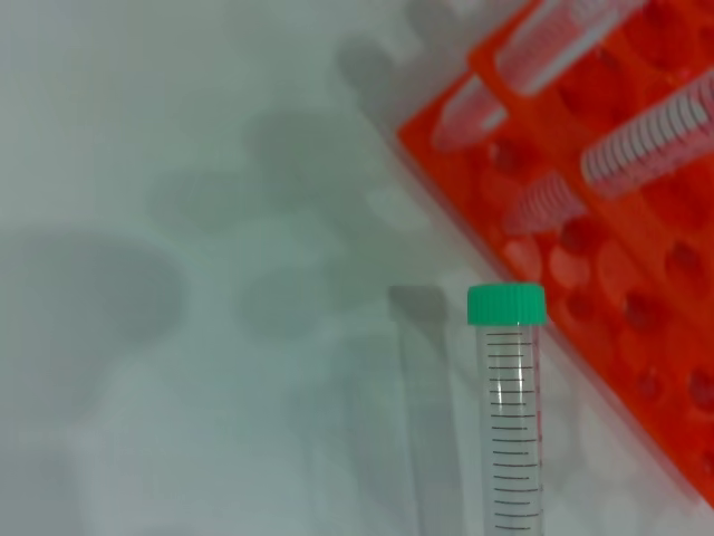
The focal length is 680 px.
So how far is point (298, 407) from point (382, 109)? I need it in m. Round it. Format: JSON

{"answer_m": 0.11}

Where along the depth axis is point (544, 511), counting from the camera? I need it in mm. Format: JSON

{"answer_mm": 224}

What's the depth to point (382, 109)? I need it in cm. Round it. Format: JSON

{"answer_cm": 24}

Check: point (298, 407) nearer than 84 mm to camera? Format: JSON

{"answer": false}

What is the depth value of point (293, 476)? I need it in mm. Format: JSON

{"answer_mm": 197}

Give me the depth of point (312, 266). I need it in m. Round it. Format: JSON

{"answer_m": 0.21}

